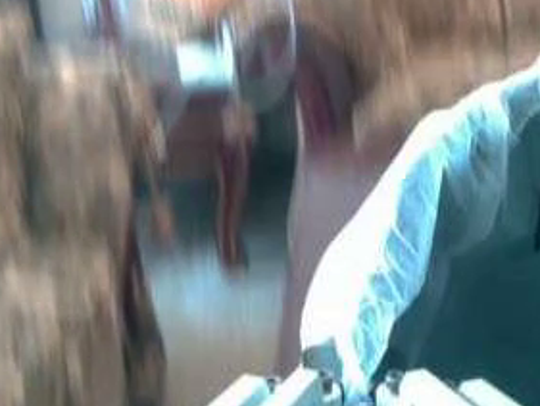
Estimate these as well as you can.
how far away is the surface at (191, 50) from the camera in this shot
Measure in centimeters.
209.3 cm
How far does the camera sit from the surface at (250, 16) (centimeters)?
175.9 cm
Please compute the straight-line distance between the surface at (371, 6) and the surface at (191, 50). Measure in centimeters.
61.9 cm
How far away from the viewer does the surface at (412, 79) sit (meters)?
1.813 m
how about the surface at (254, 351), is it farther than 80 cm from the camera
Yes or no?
yes
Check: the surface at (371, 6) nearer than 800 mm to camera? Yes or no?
no
